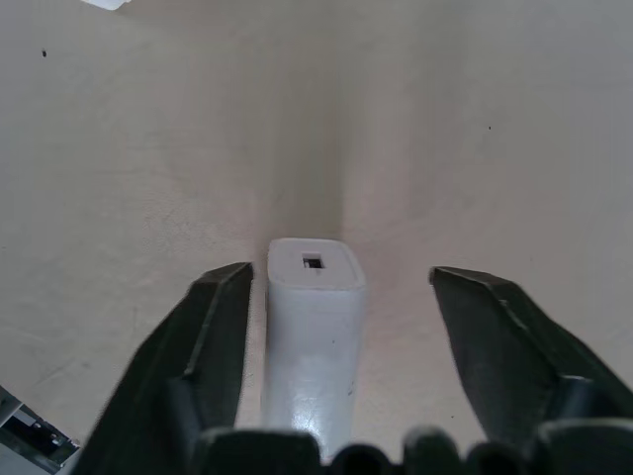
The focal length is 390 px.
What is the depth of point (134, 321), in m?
0.12
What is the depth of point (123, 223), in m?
0.12
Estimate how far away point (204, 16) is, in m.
0.10
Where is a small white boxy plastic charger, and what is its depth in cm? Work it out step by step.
Position in the image: (317, 289)
Endpoints: (266, 346), (359, 350)
Apparent size = √((359 - 266)² + (350 - 346)²) = 93 px
True size ≈ 2.2 cm
Depth = focal length × true size / apparent size = 390 × 2.2 / 93 = 9.2 cm
